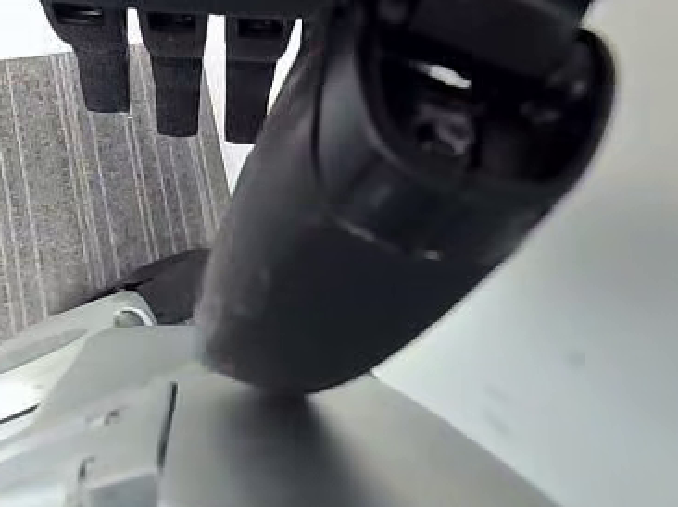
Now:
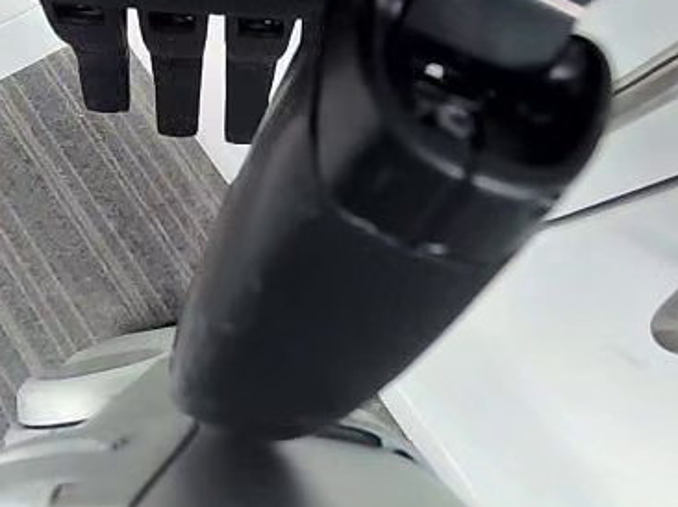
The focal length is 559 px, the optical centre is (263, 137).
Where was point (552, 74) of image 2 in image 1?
on the gripper
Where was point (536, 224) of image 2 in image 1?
on the gripper
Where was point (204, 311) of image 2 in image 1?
on the gripper
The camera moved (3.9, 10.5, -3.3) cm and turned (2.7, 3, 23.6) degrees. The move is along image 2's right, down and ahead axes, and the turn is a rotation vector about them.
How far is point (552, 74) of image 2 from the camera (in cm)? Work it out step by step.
Same point in image 1: it moves with the camera, so can't triangulate
Depth ≈ 5.8 cm
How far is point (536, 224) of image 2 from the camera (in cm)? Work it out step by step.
Same point in image 1: it moves with the camera, so can't triangulate
Depth ≈ 6.0 cm
